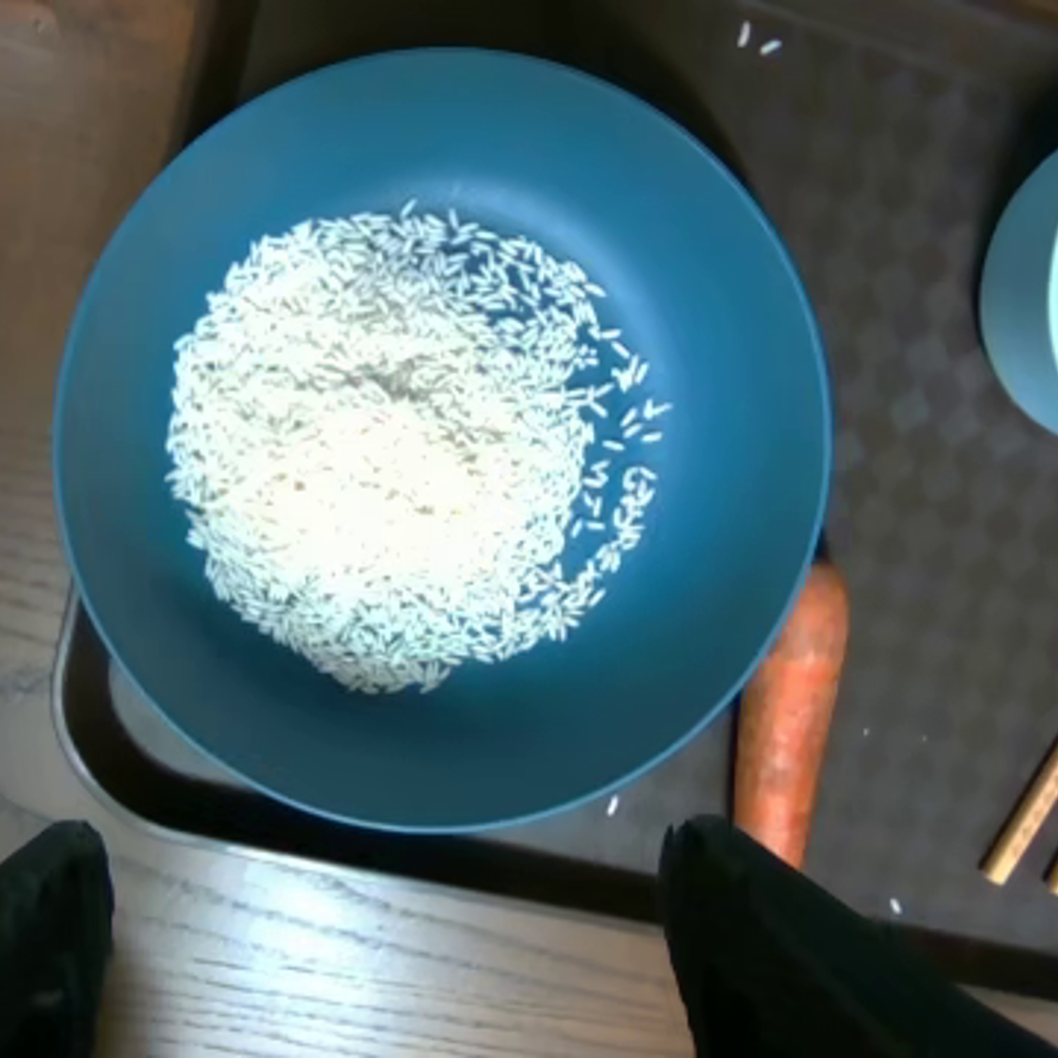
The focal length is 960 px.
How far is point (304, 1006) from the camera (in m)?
0.324
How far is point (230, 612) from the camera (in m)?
0.295
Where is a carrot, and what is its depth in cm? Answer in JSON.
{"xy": [789, 692], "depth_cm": 29.1}
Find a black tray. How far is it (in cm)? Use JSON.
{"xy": [883, 127], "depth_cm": 28.7}
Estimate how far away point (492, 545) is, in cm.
29.7
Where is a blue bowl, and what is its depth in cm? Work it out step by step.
Location: (489, 133)
Edges: (57, 440), (827, 440)
Apparent size = 827 - 57 = 770 px
True size ≈ 20.5 cm
Depth = focal length × true size / apparent size = 960 × 20.5 / 770 = 25.6 cm
